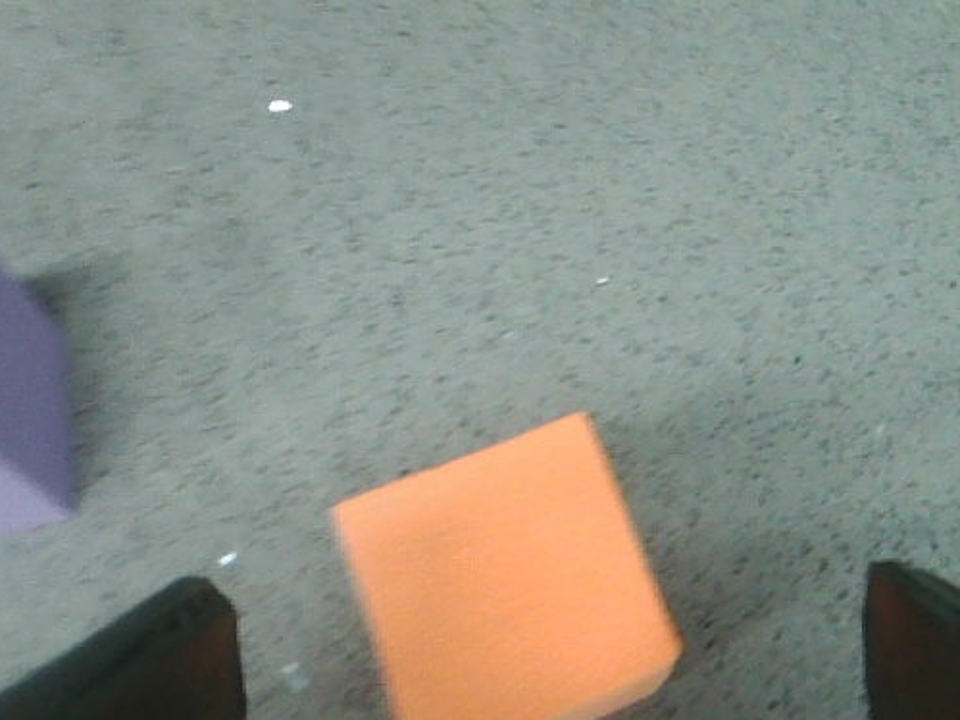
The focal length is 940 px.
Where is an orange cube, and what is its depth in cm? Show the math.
Position in the image: (520, 624)
Edges: (377, 651), (642, 550)
Apparent size = sqrt((642 - 377)^2 + (651 - 550)^2) = 284 px
True size ≈ 5.9 cm
Distance from the camera = focal length * true size / apparent size = 940 * 5.9 / 284 = 19.5 cm
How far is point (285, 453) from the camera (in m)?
0.273
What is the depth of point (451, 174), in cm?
31.5
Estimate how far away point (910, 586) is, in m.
0.098
